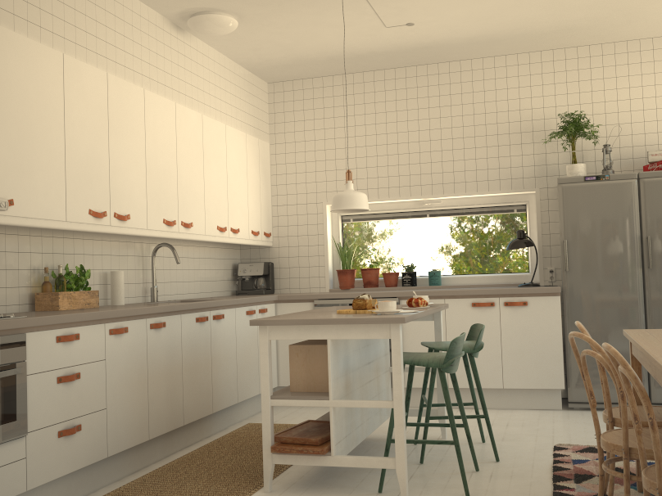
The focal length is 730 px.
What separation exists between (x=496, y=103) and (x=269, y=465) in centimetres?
383

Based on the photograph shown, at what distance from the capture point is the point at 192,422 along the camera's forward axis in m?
4.77

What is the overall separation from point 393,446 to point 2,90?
2973 mm

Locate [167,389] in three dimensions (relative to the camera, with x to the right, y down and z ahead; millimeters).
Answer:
(-983, 850, 4385)

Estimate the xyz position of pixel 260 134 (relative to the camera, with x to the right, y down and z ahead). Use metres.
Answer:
(-0.63, -1.03, 6.58)

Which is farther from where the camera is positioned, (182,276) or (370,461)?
(182,276)

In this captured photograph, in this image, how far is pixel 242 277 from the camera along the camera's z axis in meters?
6.57

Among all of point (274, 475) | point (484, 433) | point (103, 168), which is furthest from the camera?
point (484, 433)

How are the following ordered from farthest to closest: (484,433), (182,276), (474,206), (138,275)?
(474,206) → (182,276) → (138,275) → (484,433)

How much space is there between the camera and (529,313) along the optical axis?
5487 millimetres

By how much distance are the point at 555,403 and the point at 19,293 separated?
3.82 meters

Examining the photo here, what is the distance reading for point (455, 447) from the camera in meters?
3.47

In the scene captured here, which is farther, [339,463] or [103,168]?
[103,168]

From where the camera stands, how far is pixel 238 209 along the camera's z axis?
603 cm

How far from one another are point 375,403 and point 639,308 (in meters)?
2.75

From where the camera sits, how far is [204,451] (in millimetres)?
4545

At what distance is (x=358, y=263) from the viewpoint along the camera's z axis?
6.66 m

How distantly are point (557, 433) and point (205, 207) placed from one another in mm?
2943

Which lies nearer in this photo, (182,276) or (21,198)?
(21,198)

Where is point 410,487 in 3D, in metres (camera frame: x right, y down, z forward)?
(0.40, 1.20, 3.63)

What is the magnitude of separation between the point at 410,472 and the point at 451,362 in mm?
776

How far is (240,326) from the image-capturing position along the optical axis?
5.42 meters

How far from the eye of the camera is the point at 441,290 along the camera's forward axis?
18.6 feet
